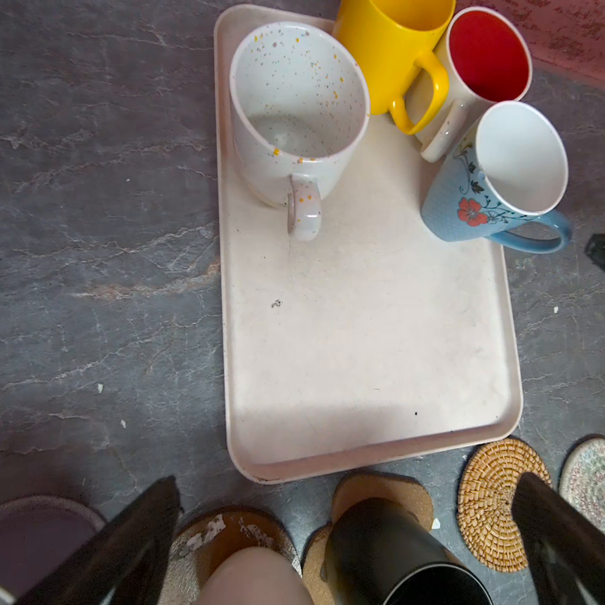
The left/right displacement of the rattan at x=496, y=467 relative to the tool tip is 0.143 m right.
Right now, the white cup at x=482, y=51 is 0.364 m from the gripper tips.
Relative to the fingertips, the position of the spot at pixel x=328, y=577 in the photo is lower.
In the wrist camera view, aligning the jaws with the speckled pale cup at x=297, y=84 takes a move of 0.034 m left and 0.108 m up.
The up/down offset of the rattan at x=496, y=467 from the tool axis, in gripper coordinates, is 0.186 m down.
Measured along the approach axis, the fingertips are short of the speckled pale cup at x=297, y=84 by 0.244 m.
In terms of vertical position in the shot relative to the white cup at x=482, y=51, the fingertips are further down.
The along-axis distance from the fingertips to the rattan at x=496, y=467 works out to 0.156 m.
